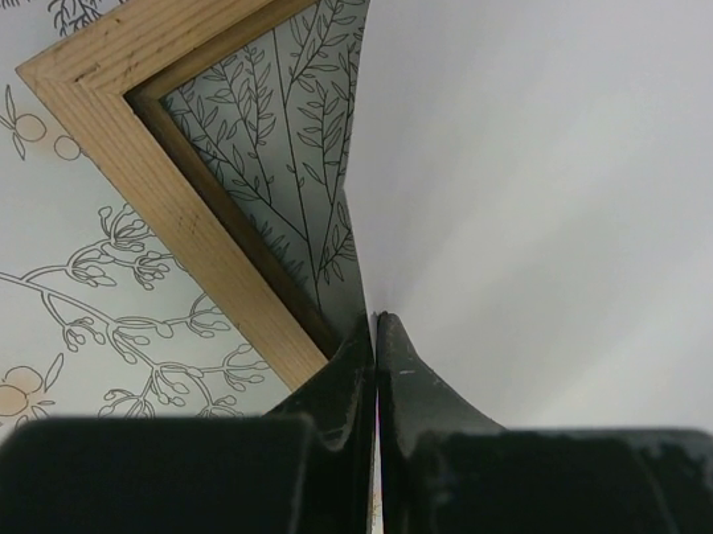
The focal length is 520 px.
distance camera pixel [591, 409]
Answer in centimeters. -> 24.1 cm
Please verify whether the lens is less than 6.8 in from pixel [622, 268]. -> nope
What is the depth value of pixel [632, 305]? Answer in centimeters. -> 22.8 cm
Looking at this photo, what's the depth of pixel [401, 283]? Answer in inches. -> 6.9 in
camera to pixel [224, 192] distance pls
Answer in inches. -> 6.0 in
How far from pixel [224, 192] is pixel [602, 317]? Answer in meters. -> 0.169 m
